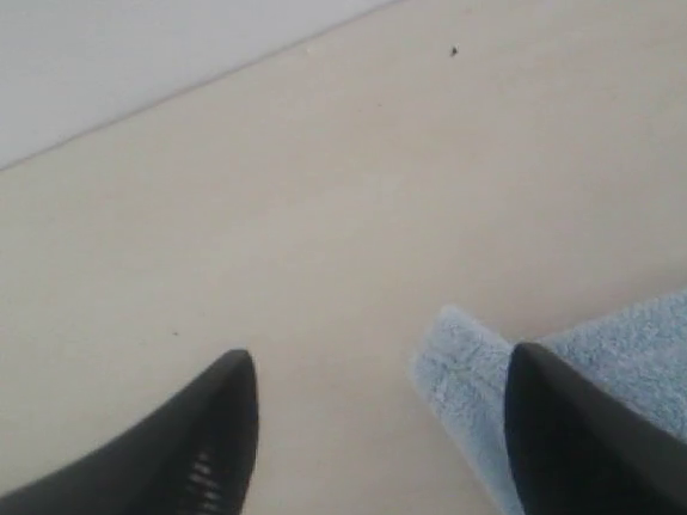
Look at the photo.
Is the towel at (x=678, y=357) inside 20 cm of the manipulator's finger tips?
yes
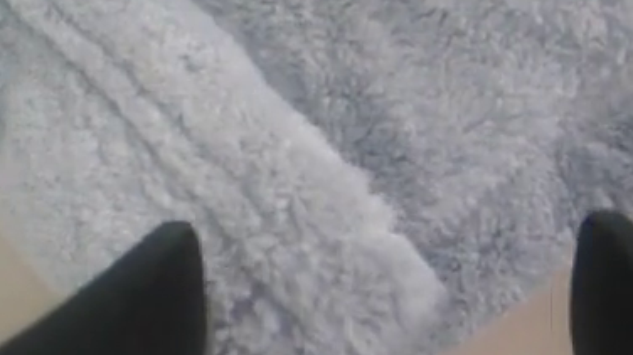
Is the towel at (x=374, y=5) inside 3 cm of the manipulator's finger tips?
no
